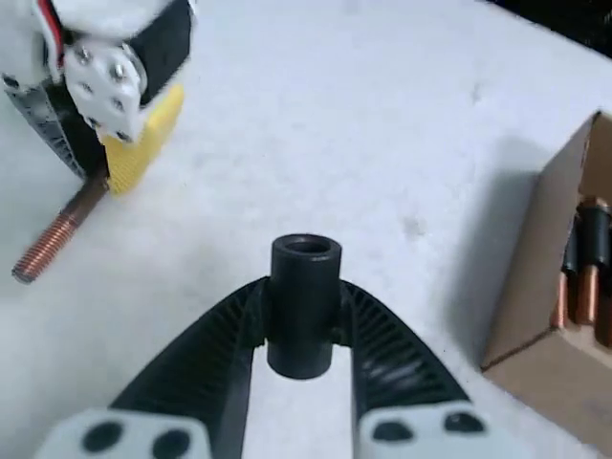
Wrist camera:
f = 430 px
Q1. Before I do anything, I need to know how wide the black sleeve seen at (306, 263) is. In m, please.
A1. 0.019 meters

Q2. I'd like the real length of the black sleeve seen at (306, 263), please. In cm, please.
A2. 4.1 centimeters

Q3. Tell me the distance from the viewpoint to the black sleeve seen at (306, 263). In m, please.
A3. 0.115 meters

